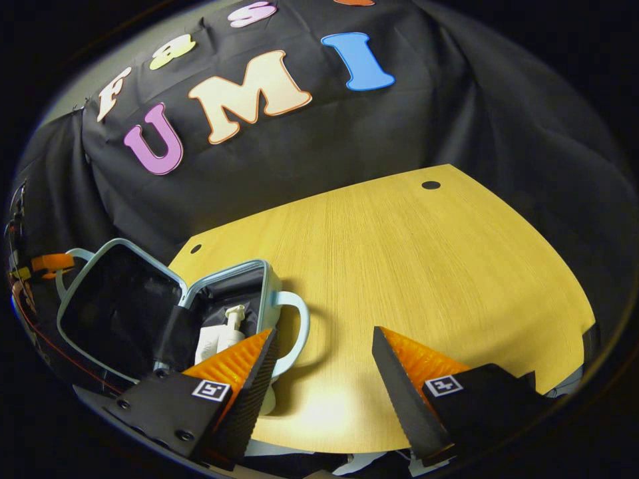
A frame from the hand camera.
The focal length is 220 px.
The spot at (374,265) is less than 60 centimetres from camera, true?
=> yep
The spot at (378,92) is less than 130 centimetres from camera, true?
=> yep
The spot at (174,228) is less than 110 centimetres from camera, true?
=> yep
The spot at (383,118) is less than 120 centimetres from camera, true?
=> yep
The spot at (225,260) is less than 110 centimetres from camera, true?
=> yep
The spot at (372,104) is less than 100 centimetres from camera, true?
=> yep
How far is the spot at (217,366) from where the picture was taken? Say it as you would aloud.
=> eight centimetres
